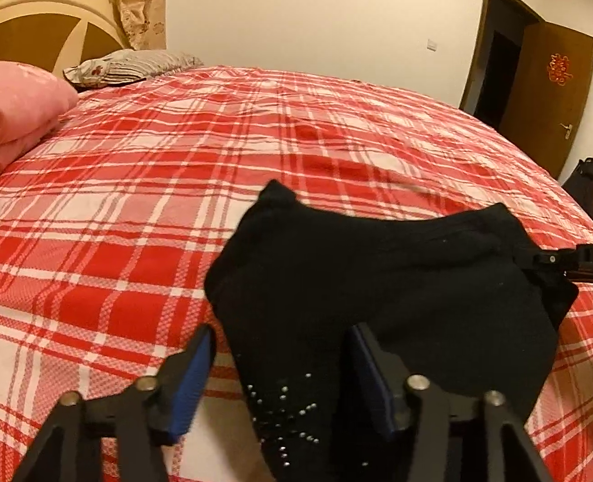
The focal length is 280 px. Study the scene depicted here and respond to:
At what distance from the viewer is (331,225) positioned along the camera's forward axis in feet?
0.441

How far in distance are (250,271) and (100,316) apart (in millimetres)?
102

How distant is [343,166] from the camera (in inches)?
12.14

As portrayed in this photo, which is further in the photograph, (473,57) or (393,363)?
(473,57)

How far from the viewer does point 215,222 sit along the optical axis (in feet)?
0.670

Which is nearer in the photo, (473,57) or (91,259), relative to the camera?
(91,259)

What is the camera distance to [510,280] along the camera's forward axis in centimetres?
15.9

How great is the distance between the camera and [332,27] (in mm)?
1623

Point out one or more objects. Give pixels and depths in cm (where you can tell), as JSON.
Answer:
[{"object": "brown door", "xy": [551, 85]}, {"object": "striped pillow", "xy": [129, 64], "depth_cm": 69.2}, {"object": "cream headboard", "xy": [16, 17]}]

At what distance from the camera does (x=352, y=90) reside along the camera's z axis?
0.853 metres

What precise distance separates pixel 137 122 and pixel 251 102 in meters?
0.225

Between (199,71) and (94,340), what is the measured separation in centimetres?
113.8

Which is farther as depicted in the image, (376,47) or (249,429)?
(376,47)

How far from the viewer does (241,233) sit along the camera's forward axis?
0.383 feet

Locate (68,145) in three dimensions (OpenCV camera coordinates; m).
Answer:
(-0.340, -0.153, 0.298)

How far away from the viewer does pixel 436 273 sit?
0.490 feet

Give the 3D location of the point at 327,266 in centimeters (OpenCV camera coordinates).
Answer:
(1.3, 1.1, 11.8)

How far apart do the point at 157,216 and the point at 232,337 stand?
0.145 meters
